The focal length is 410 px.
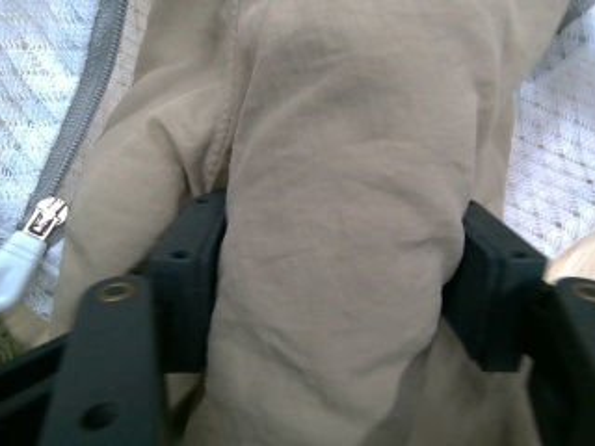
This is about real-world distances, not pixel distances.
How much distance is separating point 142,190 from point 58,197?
0.147 feet

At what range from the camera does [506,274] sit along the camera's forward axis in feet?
0.233

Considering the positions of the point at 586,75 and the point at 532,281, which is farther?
the point at 586,75

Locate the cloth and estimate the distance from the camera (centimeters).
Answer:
(348, 203), 7.5 centimeters

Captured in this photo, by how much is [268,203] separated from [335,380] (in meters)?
0.035

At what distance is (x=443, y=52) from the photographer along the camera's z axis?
7.8 cm

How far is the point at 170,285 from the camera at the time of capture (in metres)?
0.074

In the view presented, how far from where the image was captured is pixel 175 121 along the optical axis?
0.297ft

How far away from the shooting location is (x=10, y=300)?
0.325 feet

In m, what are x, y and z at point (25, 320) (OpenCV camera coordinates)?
(-0.064, 0.023, 0.096)

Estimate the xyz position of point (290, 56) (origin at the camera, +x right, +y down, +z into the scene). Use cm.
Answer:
(-0.1, -3.2, 7.8)

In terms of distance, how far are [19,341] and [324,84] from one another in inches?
3.46

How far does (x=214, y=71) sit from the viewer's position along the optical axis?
3.84 inches

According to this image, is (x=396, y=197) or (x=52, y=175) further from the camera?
(x=52, y=175)

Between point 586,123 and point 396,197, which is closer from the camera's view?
point 396,197

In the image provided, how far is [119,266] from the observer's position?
0.086m

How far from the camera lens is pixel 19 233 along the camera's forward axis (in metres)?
0.109
